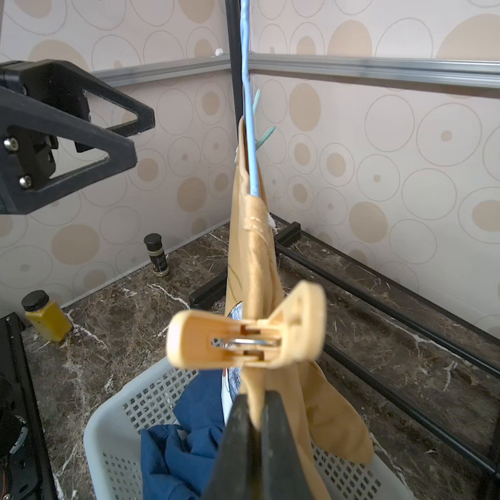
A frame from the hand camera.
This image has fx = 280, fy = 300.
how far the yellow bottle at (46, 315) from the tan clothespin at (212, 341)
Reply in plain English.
Around 25.0 inches, point to point.
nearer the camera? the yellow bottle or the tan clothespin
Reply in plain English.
The tan clothespin, it seems.
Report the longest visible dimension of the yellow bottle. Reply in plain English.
Estimated 4.4 inches.
